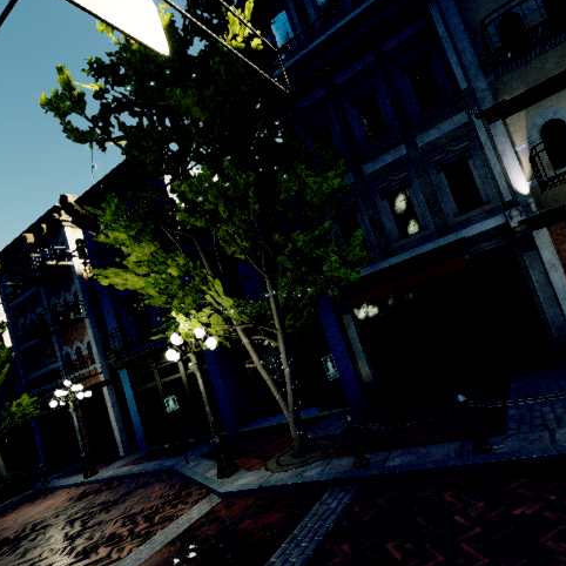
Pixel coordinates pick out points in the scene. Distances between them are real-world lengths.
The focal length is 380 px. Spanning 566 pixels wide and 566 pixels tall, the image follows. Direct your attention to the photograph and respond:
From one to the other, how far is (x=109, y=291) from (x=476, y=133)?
15028 mm

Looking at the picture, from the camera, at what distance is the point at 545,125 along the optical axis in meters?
8.50

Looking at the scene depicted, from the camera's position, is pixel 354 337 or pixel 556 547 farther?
pixel 354 337

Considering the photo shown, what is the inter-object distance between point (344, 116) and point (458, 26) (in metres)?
3.52

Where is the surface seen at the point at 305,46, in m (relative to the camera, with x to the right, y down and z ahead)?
(0.75, -7.15, 11.60)

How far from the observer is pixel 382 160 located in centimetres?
1035

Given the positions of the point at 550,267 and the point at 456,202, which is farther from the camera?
the point at 456,202

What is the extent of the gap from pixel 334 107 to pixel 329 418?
9.18 m

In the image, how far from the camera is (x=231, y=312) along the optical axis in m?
7.53

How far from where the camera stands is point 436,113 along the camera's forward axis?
9.88 meters

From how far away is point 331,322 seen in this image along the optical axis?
10953 millimetres

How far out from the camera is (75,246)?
62.4 ft

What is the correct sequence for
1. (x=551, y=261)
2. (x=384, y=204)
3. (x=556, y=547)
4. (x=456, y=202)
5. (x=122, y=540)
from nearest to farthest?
(x=556, y=547), (x=122, y=540), (x=551, y=261), (x=456, y=202), (x=384, y=204)

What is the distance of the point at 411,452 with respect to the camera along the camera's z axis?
20.1 ft

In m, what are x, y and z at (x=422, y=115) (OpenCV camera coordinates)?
(3.81, -4.53, 10.07)

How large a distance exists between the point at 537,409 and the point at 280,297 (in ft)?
19.3

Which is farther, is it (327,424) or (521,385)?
(327,424)

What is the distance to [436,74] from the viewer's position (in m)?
9.89

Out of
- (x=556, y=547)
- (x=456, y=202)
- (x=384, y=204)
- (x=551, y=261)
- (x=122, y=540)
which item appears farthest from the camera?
(x=384, y=204)

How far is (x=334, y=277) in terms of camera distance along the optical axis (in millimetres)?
6957

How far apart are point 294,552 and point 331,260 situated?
14.6 ft

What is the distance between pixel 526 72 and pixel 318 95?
18.5 ft

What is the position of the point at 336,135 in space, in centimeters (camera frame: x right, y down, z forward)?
(168, -448, 1152)
